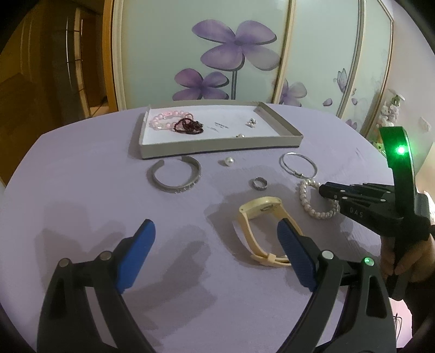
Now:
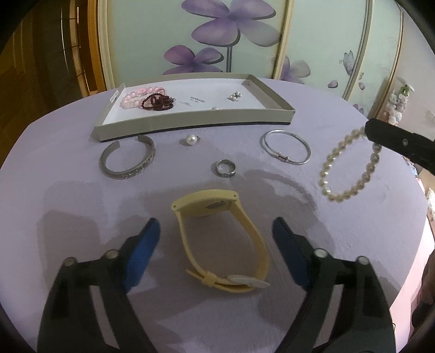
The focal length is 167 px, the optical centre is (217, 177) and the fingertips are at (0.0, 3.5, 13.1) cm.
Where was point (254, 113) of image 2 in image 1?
[273, 140]
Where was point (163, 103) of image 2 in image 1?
[194, 127]
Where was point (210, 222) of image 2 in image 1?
[259, 221]
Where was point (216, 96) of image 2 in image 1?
[236, 122]
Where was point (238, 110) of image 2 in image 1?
[260, 138]
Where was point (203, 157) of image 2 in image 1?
[241, 175]
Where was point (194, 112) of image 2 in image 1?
[228, 138]
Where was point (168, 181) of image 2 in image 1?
[218, 194]
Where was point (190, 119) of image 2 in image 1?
[225, 144]
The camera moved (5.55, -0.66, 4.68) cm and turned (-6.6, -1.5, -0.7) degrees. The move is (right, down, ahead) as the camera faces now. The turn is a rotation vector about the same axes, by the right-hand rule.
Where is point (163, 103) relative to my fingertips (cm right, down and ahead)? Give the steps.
In image 1: (194, 127)
Lens distortion: too large to triangulate
Estimated depth ≈ 24.7 cm
Right of the camera ≈ -8.8 cm
Down from the camera ≈ -12.3 cm
Offset = (right, down, depth) - fingertips = (-8.8, -12.3, 24.7) - (0.0, 3.5, 13.1) = (-8.8, -15.8, 11.6) cm
Is that point where the fingertips would close? no
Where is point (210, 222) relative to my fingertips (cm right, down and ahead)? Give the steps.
In image 1: (259, 221)
Lens distortion: small
Corrected for the turn = (259, 221) rotated by (6.6, 1.5, 0.7) degrees = (262, 202)
Disparity in x = 262 - 210 = 52 px
Pixels from centre = 262 - 217 = 45 px
Depth = (focal length × move right - pixels from centre × move ahead) / disparity = (167 × 5.55 - 45 × 4.68) / 52 = (926.85 - 210.6) / 52 = 716.25 / 52 = 13.8 cm
Right of the camera = (x - centre x) × depth / focal length = (210 - 217) × 13.8 / 167 = -0.6 cm
Down from the camera = (y - centre y) × depth / focal length = (222 - 177) × 13.8 / 167 = 3.7 cm
Offset = (right, down, depth) - fingertips = (-0.6, 3.7, 13.8) - (0.0, 3.5, 13.1) = (-0.6, 0.2, 0.7) cm
Is that point where the fingertips would close? maybe
